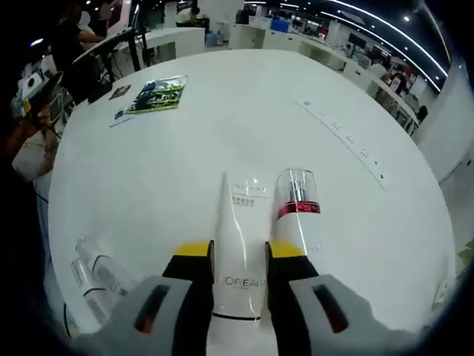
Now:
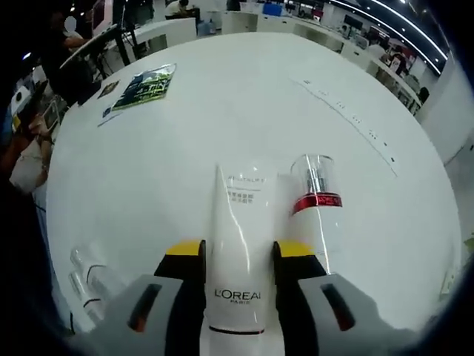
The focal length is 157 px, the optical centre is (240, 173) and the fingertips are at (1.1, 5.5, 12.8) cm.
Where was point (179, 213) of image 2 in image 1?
[186, 214]
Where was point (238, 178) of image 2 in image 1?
[241, 185]
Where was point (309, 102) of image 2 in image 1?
[307, 122]
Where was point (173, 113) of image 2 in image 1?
[182, 122]
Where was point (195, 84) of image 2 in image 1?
[205, 98]
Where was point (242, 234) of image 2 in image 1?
[240, 233]
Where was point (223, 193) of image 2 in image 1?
[228, 197]
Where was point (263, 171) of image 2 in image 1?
[260, 181]
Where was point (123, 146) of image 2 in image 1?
[135, 149]
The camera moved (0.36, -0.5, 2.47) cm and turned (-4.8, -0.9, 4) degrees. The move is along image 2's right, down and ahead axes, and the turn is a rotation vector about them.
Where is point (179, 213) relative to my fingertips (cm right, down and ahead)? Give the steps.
Match in image 1: (186, 214)
Lens distortion: too large to triangulate
Depth ~ 13.5 cm
Right of the camera ~ -5.6 cm
Down from the camera ~ 3.8 cm
From the fingertips = (right, down, depth) - fingertips = (-5.6, 3.8, 13.5) - (1.1, 5.5, 12.8) = (-6.7, -1.7, 0.7) cm
Is that point where the fingertips would close? no
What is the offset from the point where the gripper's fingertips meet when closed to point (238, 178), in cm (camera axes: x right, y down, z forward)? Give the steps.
Match in image 1: (241, 185)
Lens distortion: small
Without the rotation = (241, 185) rotated by (4.8, 0.9, -4) degrees = (244, 172)
Shift in x = 244 - 238 = 6 px, too small to triangulate
Depth ~ 15.2 cm
Right of the camera = (x - centre x) * depth / focal length = (238 - 240) * 15.2 / 157 = -0.2 cm
Down from the camera = (y - centre y) * depth / focal length = (178 - 173) * 15.2 / 157 = 0.5 cm
From the fingertips = (right, down, depth) - fingertips = (-0.2, 0.5, 15.2) - (1.1, 5.5, 12.8) = (-1.3, -5.0, 2.4) cm
Is that point where the fingertips would close? no
